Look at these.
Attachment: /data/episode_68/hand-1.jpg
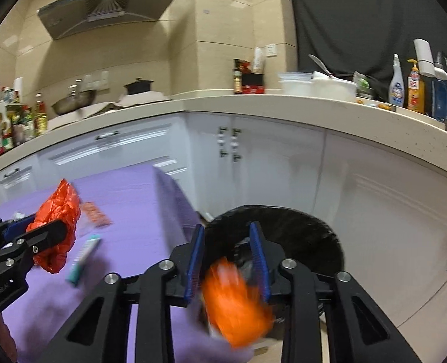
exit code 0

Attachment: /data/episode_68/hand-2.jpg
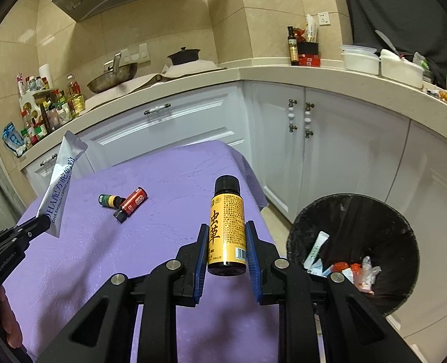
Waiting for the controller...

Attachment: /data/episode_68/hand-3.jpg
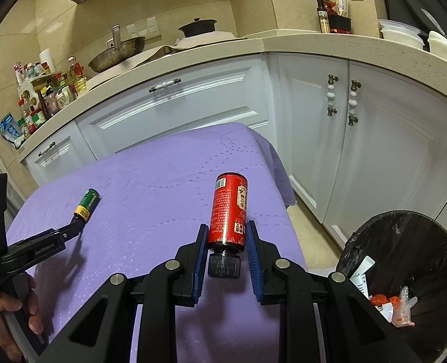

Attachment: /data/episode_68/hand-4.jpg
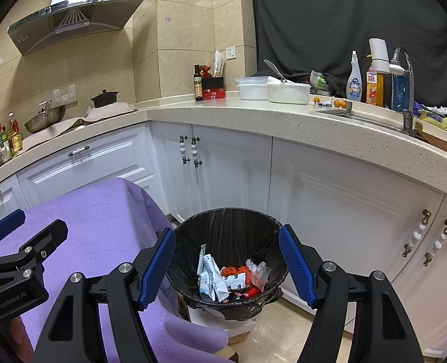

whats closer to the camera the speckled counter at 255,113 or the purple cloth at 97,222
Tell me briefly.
Should be the purple cloth.
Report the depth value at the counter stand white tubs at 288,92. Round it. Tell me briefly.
Looks like 57 cm.
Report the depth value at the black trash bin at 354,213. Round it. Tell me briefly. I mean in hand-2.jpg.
Around 33 cm.
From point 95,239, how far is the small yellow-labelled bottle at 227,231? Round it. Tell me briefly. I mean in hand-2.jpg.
Approximately 27 cm.
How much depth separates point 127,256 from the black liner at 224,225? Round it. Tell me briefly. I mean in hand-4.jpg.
22 cm behind.
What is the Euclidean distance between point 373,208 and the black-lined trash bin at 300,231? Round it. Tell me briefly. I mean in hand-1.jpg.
Estimated: 18 cm.
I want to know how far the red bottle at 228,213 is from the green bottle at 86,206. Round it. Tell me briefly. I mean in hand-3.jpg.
Just about 24 cm.
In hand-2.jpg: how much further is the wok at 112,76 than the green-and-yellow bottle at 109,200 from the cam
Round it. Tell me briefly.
By about 39 cm.
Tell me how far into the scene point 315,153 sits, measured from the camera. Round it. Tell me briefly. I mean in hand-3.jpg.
Maybe 59 cm.
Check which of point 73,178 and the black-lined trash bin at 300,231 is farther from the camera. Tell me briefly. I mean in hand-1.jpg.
Point 73,178 is further.
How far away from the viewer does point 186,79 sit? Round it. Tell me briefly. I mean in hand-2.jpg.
The depth is 69 cm.
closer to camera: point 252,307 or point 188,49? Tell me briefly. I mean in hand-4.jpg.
Point 252,307 is closer to the camera.
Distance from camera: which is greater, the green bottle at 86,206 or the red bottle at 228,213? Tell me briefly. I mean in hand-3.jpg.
The green bottle, I'd say.
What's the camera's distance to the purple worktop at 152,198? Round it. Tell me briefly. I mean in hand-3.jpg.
About 22 cm.
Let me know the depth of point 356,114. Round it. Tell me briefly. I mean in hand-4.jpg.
Looks like 59 cm.
